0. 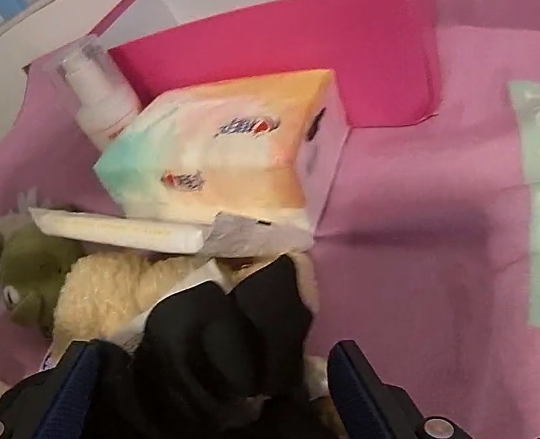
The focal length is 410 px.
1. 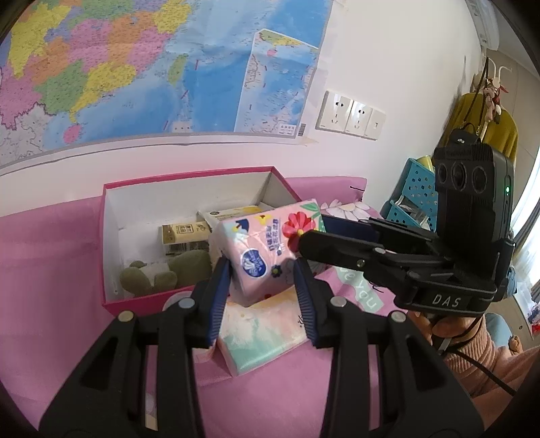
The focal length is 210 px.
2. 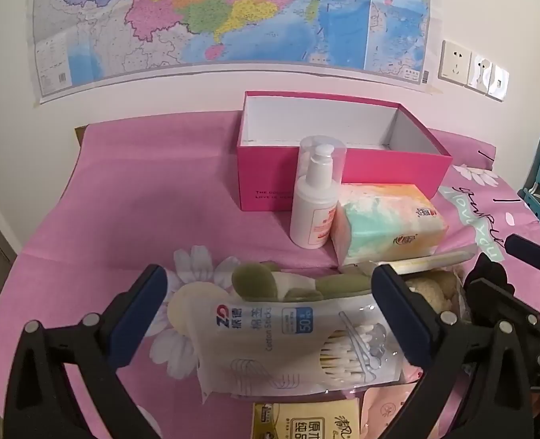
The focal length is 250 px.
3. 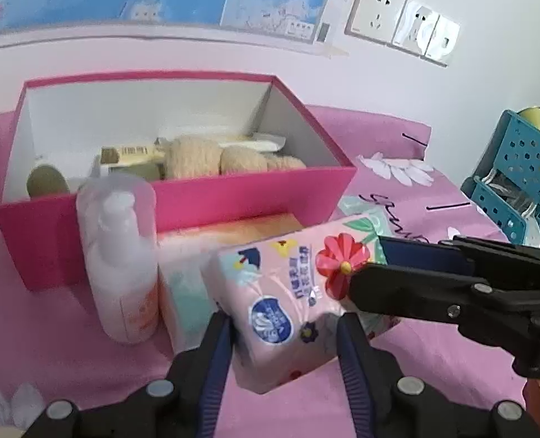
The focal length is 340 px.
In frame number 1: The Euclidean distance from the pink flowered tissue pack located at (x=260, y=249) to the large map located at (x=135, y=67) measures 28.5 centimeters.
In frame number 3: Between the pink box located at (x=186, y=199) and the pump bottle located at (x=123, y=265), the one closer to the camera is the pump bottle.
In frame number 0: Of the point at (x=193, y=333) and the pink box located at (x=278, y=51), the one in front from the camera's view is the point at (x=193, y=333).
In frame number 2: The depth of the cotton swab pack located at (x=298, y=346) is 14.1 centimeters.
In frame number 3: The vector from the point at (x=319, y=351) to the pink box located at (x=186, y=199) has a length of 14.5 centimeters.
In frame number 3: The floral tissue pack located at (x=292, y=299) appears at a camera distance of 11.5 centimeters.
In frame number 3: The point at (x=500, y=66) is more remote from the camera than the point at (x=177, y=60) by 22.2 centimeters.
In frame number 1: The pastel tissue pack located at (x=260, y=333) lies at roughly 18.6 centimeters from the camera.
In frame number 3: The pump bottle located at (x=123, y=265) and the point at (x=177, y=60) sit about 28.8 centimeters from each other.
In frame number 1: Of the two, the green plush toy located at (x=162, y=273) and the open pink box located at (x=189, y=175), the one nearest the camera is the green plush toy.
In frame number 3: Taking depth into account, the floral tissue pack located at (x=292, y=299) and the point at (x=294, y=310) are 0.3 centimeters apart.
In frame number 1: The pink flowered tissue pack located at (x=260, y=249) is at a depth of 11.5 centimeters.
